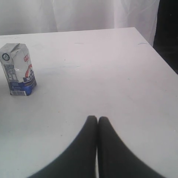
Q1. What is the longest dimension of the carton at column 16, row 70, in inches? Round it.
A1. 4 in

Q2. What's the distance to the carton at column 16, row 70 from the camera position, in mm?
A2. 363 mm

